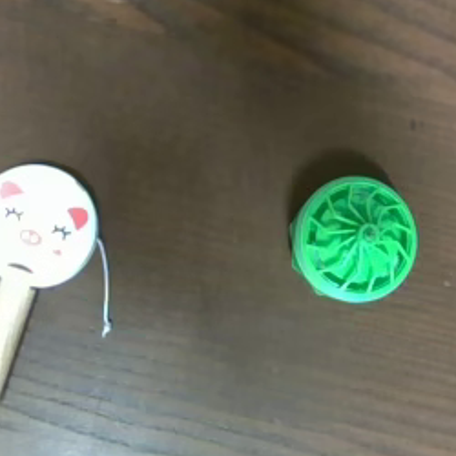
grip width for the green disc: 5.1 centimetres
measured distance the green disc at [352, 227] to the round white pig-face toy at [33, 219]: 12.9 centimetres
